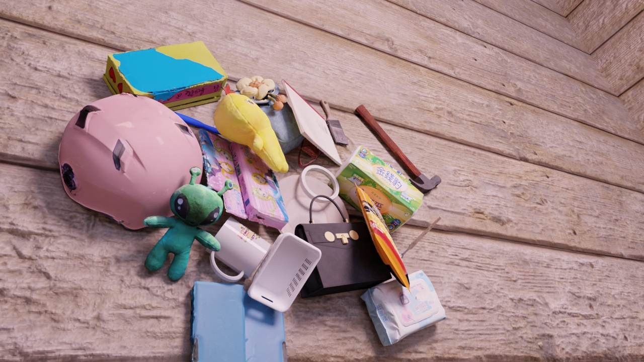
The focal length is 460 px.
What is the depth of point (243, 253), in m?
0.782
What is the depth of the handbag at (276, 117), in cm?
102.7
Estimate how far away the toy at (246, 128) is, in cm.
91.6
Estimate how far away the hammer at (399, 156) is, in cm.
124.7
